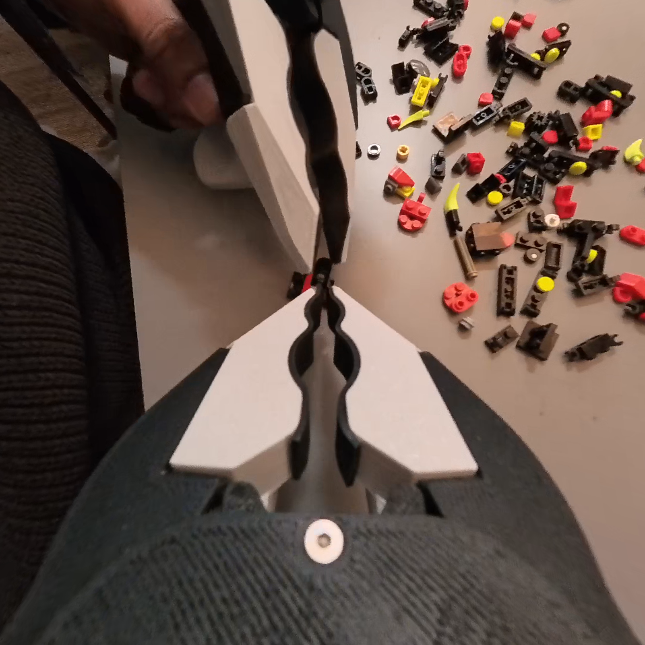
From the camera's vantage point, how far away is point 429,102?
207 mm

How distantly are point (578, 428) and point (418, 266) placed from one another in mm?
116

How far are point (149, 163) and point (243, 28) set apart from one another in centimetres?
13.6

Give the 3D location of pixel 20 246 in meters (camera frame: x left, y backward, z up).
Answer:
(0.132, -0.142, 0.034)

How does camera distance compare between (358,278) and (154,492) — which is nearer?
(154,492)

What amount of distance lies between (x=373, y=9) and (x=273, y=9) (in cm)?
14.4

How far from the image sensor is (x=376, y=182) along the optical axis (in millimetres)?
199

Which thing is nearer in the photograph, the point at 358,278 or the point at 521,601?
the point at 521,601

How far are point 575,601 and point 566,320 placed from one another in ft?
0.542

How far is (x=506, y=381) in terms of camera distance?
17.0 centimetres

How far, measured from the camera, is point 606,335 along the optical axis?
6.49 inches

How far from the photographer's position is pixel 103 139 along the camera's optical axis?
1105mm

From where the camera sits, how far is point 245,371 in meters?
0.087

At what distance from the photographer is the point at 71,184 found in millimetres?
199

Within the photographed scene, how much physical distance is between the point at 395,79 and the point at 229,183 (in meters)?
0.150

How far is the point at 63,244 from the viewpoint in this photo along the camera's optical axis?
0.161 metres

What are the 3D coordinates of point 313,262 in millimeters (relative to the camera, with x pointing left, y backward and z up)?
(4, -141, 27)

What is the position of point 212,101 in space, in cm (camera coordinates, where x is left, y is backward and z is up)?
(4.5, -13.2, 9.1)

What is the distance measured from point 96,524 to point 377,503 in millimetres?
128

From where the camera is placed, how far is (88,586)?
4.9cm
